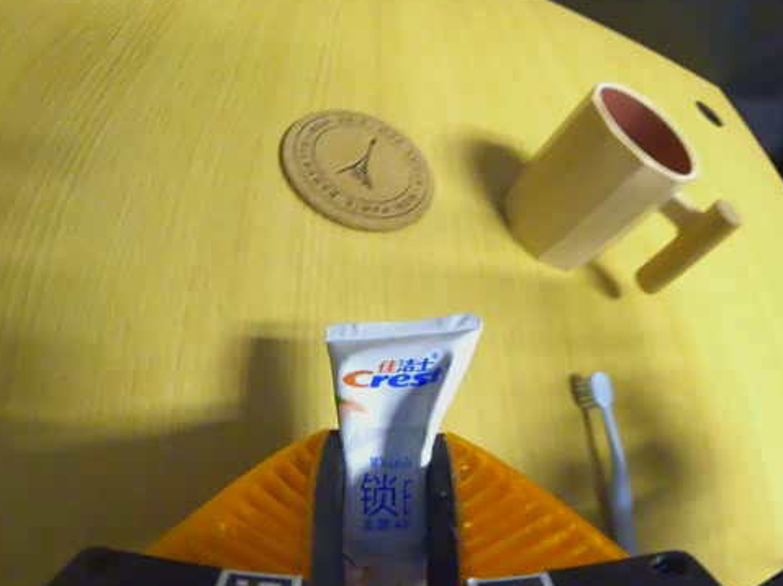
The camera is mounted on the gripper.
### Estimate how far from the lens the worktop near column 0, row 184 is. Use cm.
18.9

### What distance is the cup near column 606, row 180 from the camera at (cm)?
25.2

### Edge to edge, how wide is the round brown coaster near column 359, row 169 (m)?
0.092

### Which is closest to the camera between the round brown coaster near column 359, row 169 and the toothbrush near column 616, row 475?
toothbrush

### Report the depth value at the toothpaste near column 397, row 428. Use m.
0.129

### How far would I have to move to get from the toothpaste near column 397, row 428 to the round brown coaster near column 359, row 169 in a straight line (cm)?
18.9

